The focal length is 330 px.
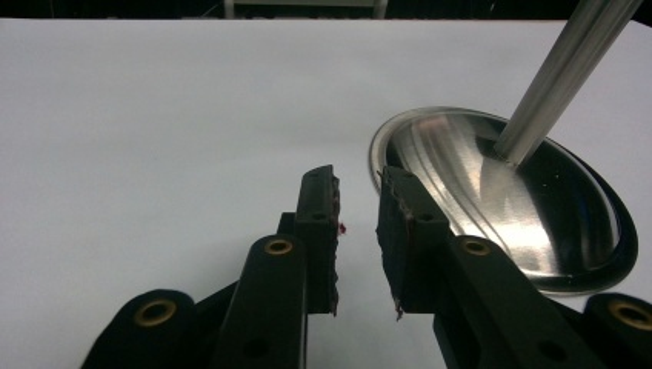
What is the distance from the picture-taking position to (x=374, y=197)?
173 millimetres

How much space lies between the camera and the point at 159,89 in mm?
218

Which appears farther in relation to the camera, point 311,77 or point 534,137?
point 311,77

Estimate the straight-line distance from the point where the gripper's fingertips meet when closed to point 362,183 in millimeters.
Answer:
68

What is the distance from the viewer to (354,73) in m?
0.271

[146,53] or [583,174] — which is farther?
[146,53]

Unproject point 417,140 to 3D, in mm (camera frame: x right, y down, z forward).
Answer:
(56, -27, 204)

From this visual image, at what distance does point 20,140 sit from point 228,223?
0.394 ft

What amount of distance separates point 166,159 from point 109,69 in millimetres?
108

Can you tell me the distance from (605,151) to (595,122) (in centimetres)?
4.4

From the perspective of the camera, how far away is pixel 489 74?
0.306m

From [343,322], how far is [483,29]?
0.407 metres

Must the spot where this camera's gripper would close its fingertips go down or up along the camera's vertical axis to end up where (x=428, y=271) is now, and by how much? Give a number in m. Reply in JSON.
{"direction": "down", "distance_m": 0.018}

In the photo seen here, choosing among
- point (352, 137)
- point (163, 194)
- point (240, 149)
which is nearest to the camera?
point (163, 194)

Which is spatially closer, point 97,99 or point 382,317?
point 382,317

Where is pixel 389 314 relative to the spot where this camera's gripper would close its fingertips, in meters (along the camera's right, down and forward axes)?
(0.015, 0.048, 0.017)

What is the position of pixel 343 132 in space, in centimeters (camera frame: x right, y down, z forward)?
(1.1, -3.3, 21.0)

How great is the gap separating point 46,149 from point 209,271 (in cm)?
11.3

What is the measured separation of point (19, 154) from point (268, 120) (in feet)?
0.413

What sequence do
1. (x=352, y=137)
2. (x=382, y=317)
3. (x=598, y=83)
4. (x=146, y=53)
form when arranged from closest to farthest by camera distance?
(x=382, y=317), (x=352, y=137), (x=146, y=53), (x=598, y=83)

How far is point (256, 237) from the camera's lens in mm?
146

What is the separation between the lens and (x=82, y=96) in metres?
0.202

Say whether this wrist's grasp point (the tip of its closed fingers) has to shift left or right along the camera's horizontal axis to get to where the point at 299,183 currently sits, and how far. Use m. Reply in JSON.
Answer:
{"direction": "left", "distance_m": 0.024}

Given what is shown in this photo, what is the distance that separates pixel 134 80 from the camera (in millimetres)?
222

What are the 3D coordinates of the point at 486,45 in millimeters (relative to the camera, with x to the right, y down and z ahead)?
(176, -153, 362)

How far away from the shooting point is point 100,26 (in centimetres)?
27.2

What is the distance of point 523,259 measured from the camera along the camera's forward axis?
0.152 m
